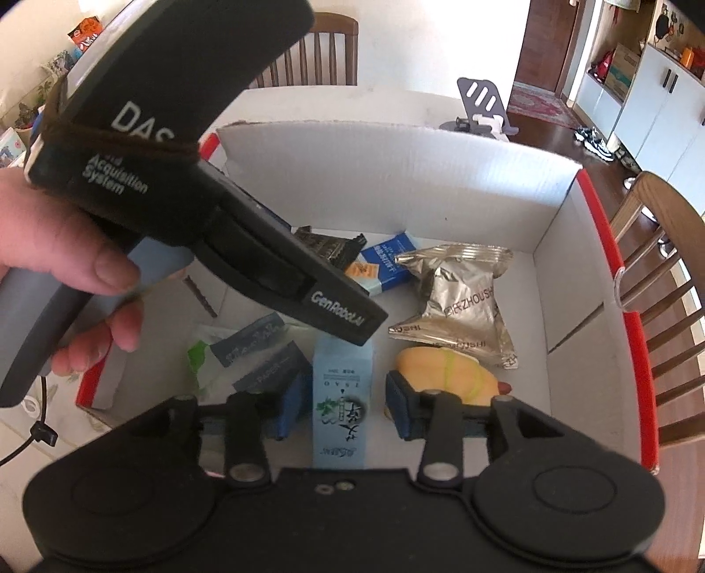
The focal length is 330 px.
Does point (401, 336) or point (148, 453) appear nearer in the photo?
point (148, 453)

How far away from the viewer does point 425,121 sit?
0.371 meters

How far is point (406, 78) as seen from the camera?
0.890m

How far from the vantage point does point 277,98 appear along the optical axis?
411 millimetres

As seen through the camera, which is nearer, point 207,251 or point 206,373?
point 207,251

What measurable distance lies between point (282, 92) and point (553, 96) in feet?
8.441

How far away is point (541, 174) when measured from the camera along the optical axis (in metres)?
0.187

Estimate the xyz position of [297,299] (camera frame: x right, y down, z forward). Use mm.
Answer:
(-15, -1, 97)

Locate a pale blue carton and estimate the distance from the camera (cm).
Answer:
(341, 396), 15.7 cm

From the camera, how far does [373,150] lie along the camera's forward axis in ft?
0.656

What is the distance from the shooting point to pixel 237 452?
2.46 inches

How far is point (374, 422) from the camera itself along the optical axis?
7.53 inches

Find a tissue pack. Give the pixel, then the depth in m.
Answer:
(246, 352), 0.172 m

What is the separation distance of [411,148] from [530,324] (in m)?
0.157

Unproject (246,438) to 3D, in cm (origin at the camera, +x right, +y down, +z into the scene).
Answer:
(-2.3, 3.1, 6.8)

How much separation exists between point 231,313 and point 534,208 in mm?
242

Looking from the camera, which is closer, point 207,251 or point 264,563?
point 264,563

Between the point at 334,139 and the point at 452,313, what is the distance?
13.3 centimetres

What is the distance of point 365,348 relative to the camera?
159 mm
